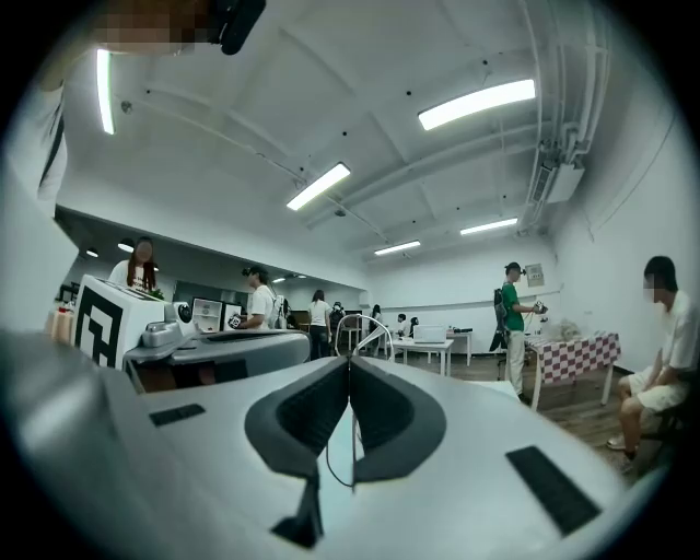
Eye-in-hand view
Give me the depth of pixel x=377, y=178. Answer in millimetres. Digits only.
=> 2838
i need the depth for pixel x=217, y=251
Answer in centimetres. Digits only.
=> 238.6
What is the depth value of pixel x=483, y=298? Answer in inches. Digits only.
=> 133.3
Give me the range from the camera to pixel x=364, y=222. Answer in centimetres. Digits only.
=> 324.8
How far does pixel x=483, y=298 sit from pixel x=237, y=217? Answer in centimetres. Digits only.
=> 568.7
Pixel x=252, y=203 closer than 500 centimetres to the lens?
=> yes
